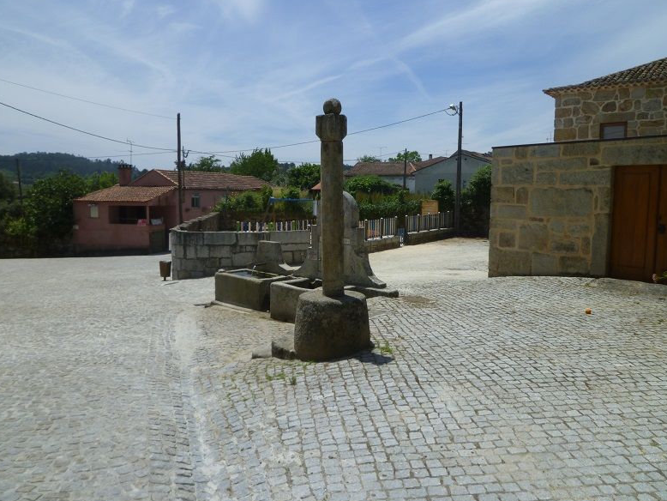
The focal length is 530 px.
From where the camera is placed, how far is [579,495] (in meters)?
3.21

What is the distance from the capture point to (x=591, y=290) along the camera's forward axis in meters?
8.85

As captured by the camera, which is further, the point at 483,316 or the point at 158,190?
the point at 158,190

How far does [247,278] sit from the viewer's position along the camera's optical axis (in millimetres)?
10695

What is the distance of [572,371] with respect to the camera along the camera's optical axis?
5.09m

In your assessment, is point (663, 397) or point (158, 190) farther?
point (158, 190)

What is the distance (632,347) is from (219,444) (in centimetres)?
445

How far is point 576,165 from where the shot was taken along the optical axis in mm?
9822

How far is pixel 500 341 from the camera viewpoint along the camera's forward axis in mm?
6183

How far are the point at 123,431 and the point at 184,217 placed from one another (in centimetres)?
3426

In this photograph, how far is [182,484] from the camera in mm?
3906

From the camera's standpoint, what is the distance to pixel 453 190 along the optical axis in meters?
29.5

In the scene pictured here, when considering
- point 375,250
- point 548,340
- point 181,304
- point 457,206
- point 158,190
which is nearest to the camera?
point 548,340

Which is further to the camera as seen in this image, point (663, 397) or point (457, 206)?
point (457, 206)

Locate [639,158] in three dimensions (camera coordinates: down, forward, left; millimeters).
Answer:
(-1592, 9073, -5293)

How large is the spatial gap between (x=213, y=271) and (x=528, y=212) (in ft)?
31.1

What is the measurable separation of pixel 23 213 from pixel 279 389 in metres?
39.1

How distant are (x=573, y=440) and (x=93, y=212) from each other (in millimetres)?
36841

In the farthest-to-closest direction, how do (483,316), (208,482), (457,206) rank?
(457,206), (483,316), (208,482)

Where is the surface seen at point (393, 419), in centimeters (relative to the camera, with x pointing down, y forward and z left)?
(138, 430, -49)

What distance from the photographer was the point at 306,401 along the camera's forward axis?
4.85 metres

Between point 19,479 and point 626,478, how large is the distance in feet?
13.8

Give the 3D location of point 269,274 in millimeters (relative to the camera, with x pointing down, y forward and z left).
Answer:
(524, 11242, 1369)
